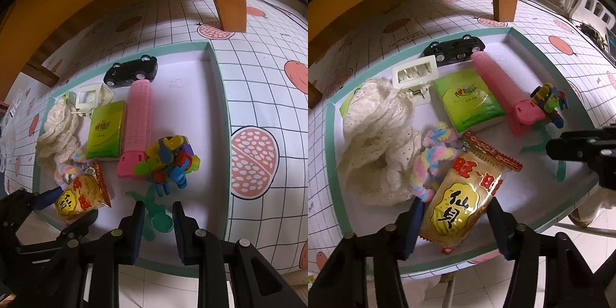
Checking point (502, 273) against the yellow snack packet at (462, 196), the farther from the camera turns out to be point (502, 273).
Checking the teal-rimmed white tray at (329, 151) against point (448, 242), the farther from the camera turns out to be the teal-rimmed white tray at (329, 151).
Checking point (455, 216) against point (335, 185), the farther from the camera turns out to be point (335, 185).
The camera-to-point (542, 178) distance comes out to 12 centimeters.
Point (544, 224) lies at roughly 10 centimeters from the camera.
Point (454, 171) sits 10 centimeters from the camera.
